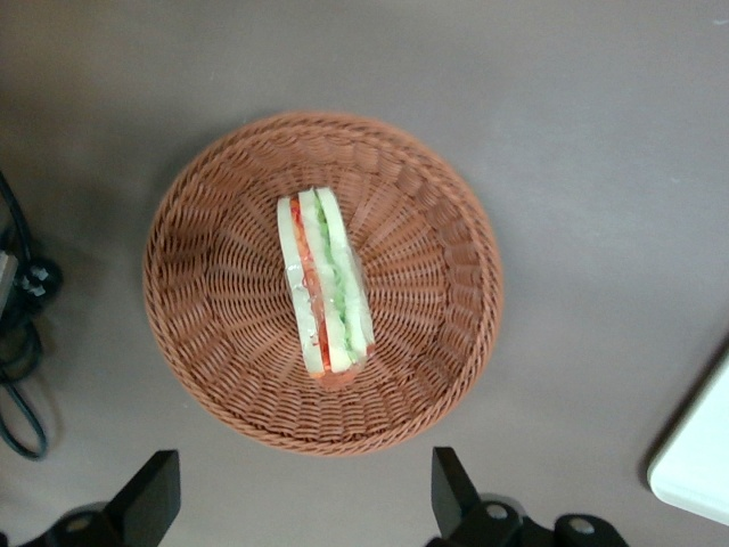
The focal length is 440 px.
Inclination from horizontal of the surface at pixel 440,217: 62 degrees
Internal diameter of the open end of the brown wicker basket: 273 mm
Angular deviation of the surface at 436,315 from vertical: 81 degrees
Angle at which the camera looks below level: 74 degrees
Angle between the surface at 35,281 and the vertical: 49 degrees
